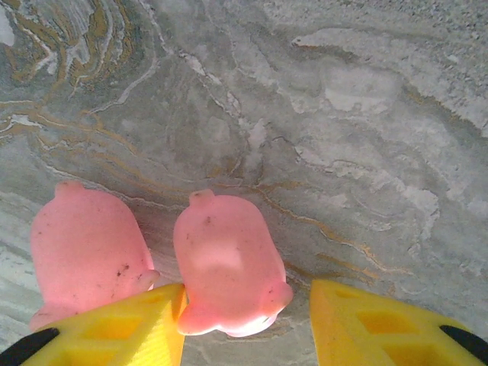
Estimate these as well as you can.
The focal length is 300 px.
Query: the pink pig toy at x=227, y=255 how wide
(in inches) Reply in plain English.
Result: The pink pig toy at x=227, y=255 is roughly 1.2 inches across.
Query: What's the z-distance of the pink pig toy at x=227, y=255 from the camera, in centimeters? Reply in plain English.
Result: The pink pig toy at x=227, y=255 is at a depth of 8.1 centimeters.
